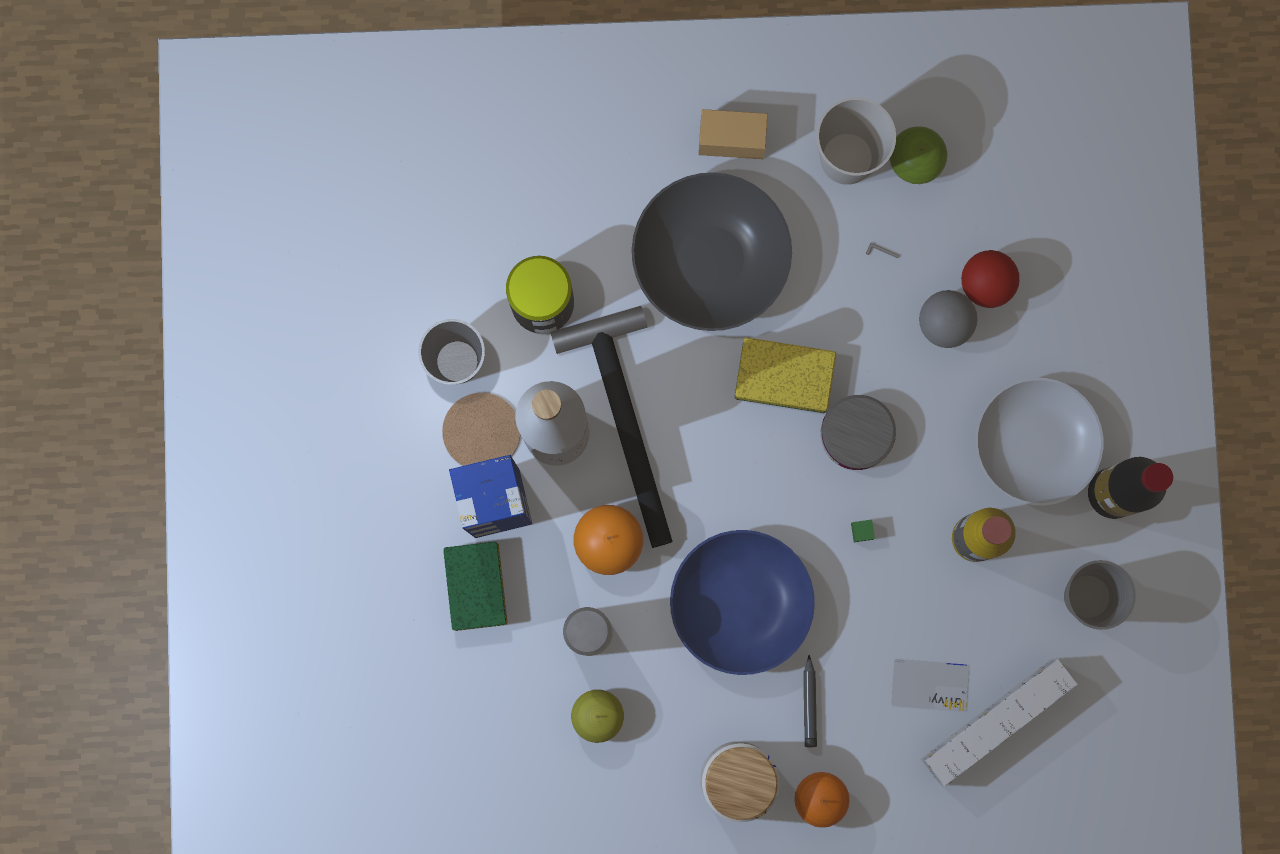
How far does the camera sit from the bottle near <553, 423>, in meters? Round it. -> About 2.4 m from the camera.
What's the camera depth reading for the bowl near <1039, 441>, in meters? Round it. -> That's 2.6 m.
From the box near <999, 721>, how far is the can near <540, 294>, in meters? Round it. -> Best guess: 0.7 m.
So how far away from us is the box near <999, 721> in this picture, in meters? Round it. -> I'd say 2.6 m.
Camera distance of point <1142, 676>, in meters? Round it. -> About 2.6 m from the camera.
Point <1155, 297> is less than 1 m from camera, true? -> no
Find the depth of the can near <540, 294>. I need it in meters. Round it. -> It's about 2.5 m away.
